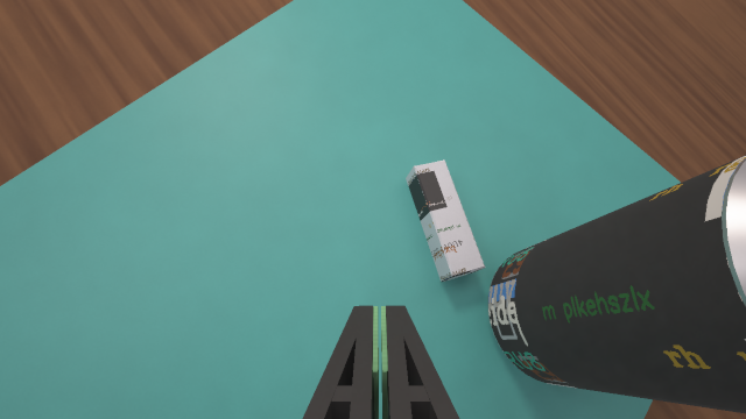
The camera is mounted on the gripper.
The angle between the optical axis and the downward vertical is 22°.
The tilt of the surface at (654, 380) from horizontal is 90°.
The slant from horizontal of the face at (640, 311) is 90°.
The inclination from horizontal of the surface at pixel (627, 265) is 90°.
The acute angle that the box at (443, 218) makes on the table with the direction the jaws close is 73°.
